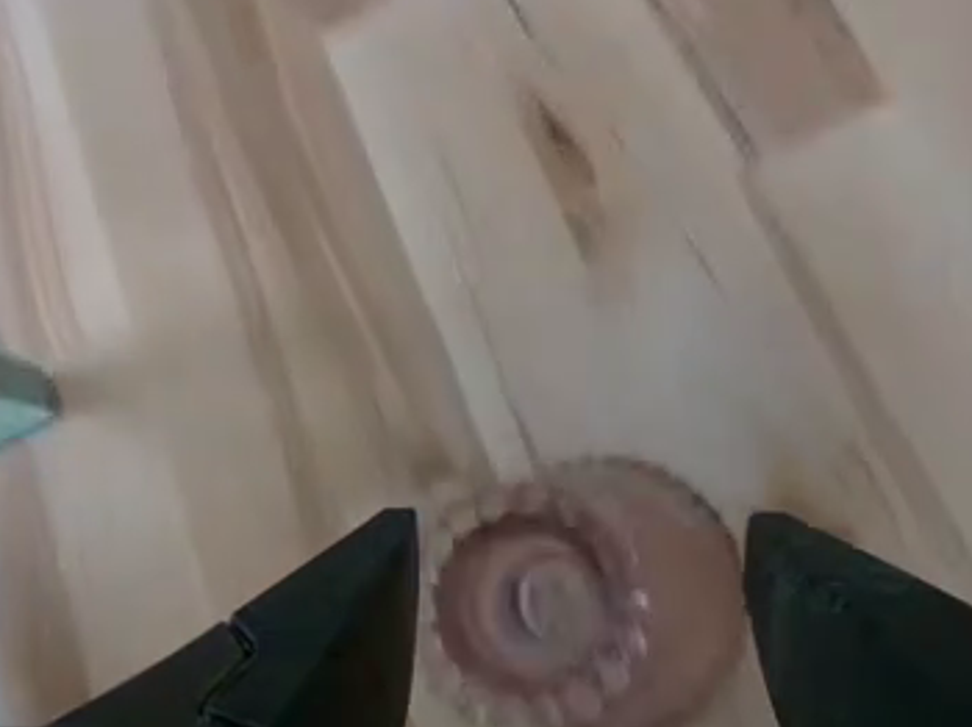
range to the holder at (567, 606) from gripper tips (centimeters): 3.1
